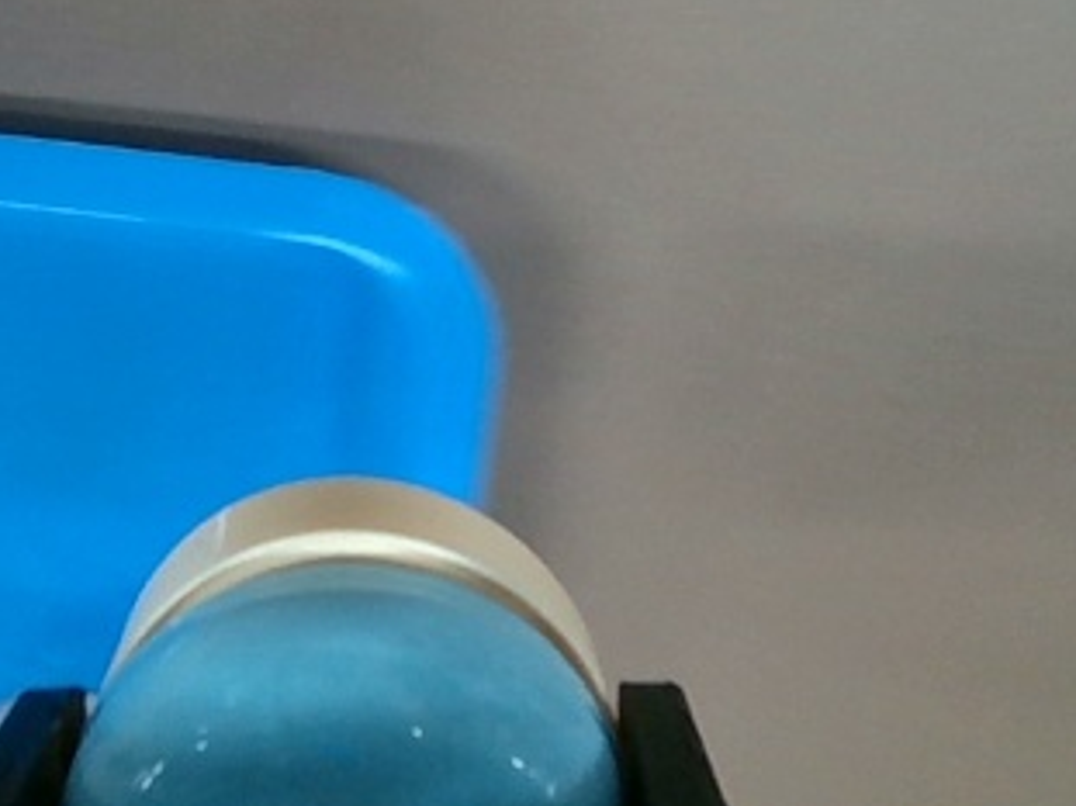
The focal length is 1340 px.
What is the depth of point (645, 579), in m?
0.308
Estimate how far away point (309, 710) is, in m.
0.124
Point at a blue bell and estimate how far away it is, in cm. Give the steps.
Position in the image: (344, 769)
Edges: (70, 778), (621, 778)
Size in the image = 621 - 70 = 551 px
True size ≈ 5.4 cm
Distance = focal length × true size / size in the image = 1340 × 5.4 / 551 = 13.1 cm
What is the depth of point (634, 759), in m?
0.136
